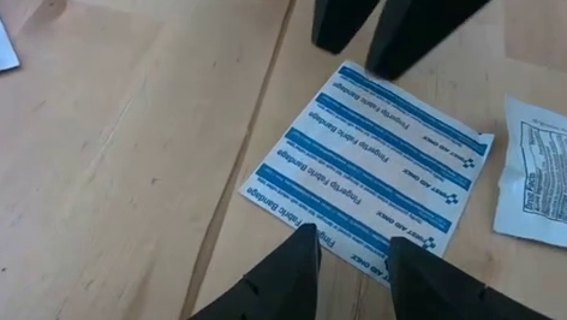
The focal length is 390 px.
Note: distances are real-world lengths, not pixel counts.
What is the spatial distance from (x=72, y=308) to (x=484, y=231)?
0.13 meters

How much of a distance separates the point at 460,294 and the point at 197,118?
0.10 m

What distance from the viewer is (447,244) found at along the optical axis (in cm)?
12.3

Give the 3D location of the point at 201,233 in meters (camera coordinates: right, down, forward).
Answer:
(-0.025, 0.023, 0.122)

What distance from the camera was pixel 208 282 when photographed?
4.51 inches

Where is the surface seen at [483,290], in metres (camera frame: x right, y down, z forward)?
(0.038, 0.025, 0.069)

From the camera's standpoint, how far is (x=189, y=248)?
0.392 feet

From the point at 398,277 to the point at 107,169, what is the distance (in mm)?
98

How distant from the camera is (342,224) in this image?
0.408 feet

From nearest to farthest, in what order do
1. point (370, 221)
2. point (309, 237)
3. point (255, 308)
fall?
point (255, 308) → point (309, 237) → point (370, 221)

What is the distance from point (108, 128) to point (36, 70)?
36 mm

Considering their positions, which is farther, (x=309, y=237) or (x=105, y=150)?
(x=105, y=150)

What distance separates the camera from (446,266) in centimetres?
8.2

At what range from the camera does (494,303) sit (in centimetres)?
6.4

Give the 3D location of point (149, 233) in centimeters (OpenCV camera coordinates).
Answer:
(-4.1, 2.3, 12.2)

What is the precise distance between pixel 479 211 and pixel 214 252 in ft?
0.29

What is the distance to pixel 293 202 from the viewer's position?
5.02 inches

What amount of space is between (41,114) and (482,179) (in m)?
0.15

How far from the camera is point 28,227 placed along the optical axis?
122 mm

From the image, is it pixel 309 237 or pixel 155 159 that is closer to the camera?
pixel 309 237

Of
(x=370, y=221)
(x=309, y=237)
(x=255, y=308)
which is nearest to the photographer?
(x=255, y=308)

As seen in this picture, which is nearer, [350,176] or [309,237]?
[309,237]

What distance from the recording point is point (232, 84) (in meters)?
0.15
